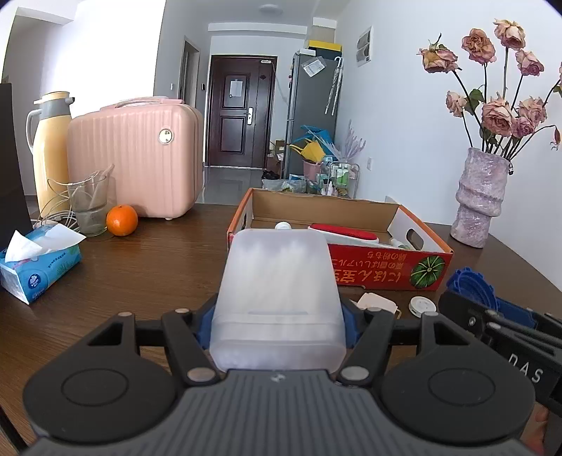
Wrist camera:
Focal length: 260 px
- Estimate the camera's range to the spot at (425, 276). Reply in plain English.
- About 34 centimeters.
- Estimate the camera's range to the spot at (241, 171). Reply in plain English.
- About 447 centimeters.
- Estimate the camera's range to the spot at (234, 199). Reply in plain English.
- About 315 centimeters.
